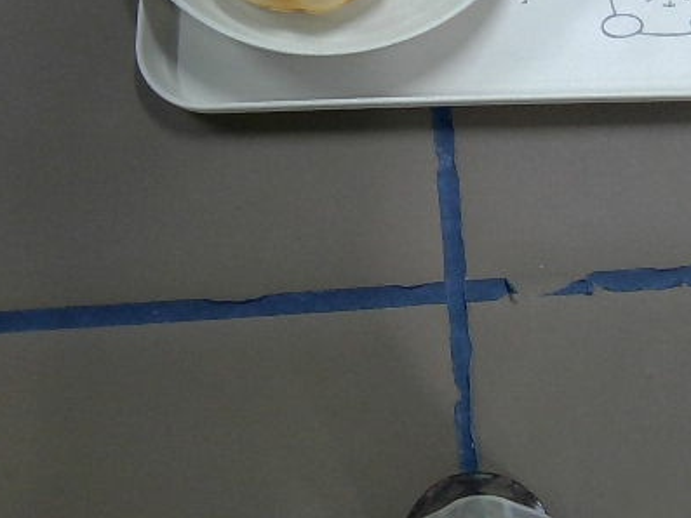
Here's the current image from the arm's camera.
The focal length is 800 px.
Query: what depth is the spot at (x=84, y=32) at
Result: Close to 40 cm.
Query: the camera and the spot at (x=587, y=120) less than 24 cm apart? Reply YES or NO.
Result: NO
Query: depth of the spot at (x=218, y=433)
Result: Roughly 36 cm.
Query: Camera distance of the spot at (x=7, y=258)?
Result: Close to 39 cm.
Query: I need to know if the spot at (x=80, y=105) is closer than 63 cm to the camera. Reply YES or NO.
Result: YES
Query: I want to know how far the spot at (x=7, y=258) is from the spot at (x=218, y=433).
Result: approx 13 cm
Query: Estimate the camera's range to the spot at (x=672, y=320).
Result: I'd say 34 cm.
